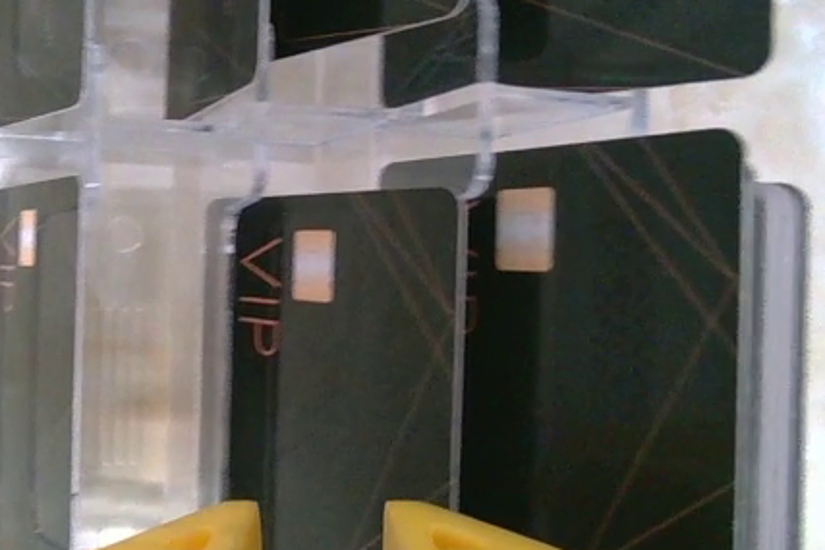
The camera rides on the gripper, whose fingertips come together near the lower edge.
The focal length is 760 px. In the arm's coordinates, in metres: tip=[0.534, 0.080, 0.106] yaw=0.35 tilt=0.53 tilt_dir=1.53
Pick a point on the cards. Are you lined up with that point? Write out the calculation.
Cards: at (609, 340)
Going straight down, the gripper lands at: (300, 504)
Error right in the picture ≈ 0.029 m
Error up in the picture ≈ 0.024 m
Picture right, in the arm's axes = (cos(yaw), sin(yaw)) = (cos(0.35), sin(0.35)) = (0.939, 0.343)
Picture up, in the arm's axes = (-sin(yaw), cos(yaw)) = (-0.343, 0.939)
Move = error right * picture right + error up * picture up = 0.029 * (0.939, 0.343) + 0.024 * (-0.343, 0.939) = (0.019, 0.032) m
New position = tip + move = (0.534, 0.080) + (0.019, 0.032) = (0.553, 0.112) m
Length of the move = sqrt(0.019^2 + 0.032^2) = 0.037 m
Lined up (within 0.02 m)? 0.037 >= 0.02, so no
